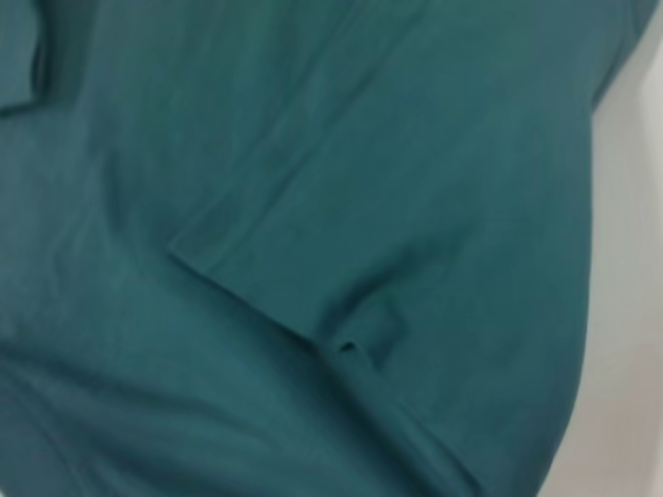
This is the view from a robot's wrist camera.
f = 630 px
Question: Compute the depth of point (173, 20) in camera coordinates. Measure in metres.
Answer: Its depth is about 0.305 m.

